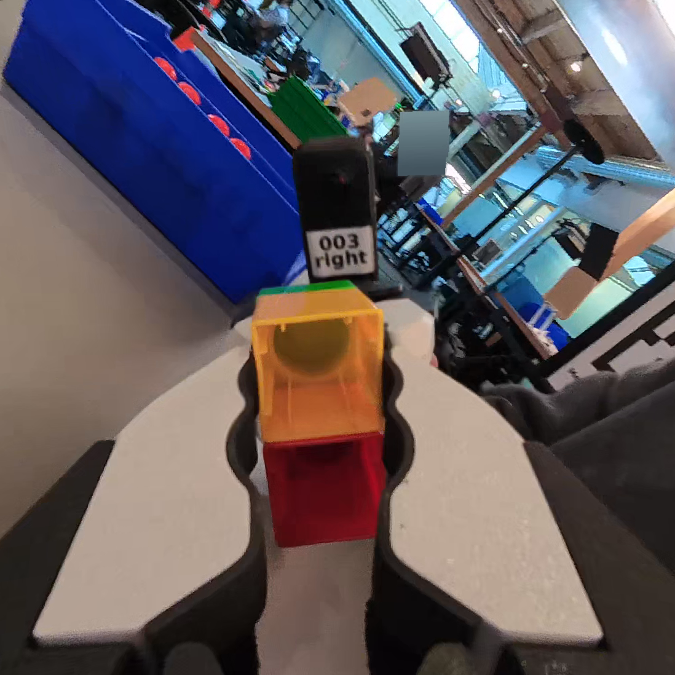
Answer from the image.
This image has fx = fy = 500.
Along the camera's viewing axis, the red block @ (320, 492) is fourteen centimetres out.
The z-distance from the camera to the yellow block @ (316, 374) is thirteen centimetres.
Looking through the camera, the blue bin @ (144, 157) is about forty-three centimetres away.
The extra depth of the spot at pixel (616, 55) over the spot at pixel (497, 359) is one hundred seven centimetres.
The distance of the red block @ (320, 492) from the yellow block @ (316, 374) is about four centimetres.
The spot at pixel (605, 251) appears at a camera distance of two hundred forty-seven centimetres.
